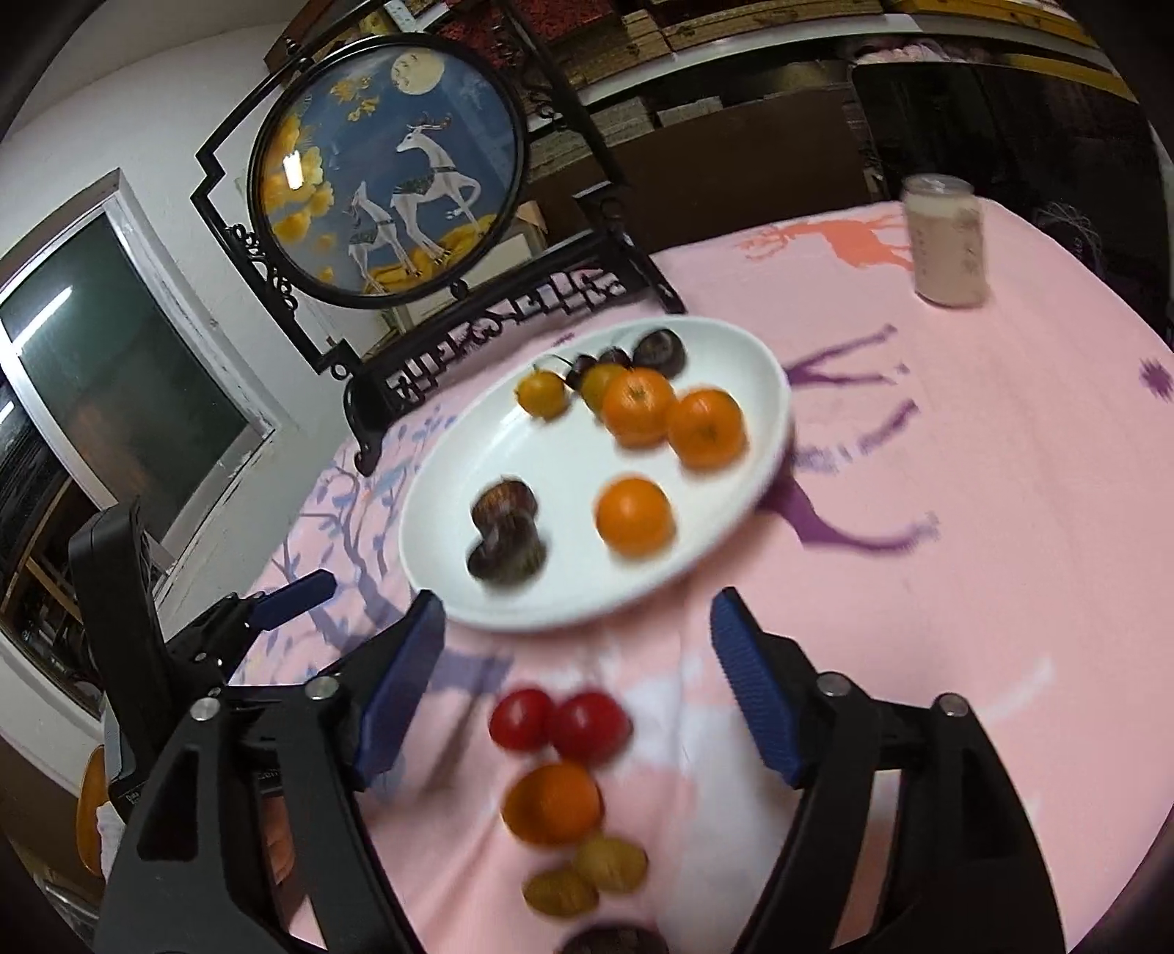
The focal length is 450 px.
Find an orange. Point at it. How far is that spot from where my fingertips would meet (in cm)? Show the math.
Where the fingertips would meet: pixel (584, 604), depth ~ 12.9 cm
Orange: pixel (633, 511), depth ~ 19.8 cm
Ahead = object depth - fingertip depth = 19.8 - 12.9 = 6.9 cm
Right of the fingertips ~ 2.2 cm
Down from the fingertips ~ -2.2 cm
Straight-line distance = sqrt(ahead**2 + right**2 + down**2) = sqrt(6.9**2 + 2.2**2 + (-2.2)**2) = 7.6 cm
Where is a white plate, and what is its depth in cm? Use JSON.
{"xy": [569, 459], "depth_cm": 30.0}
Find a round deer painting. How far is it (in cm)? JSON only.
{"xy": [389, 164], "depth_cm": 33.4}
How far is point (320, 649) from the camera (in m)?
0.291
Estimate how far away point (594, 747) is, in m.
0.148
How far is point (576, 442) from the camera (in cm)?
30.9
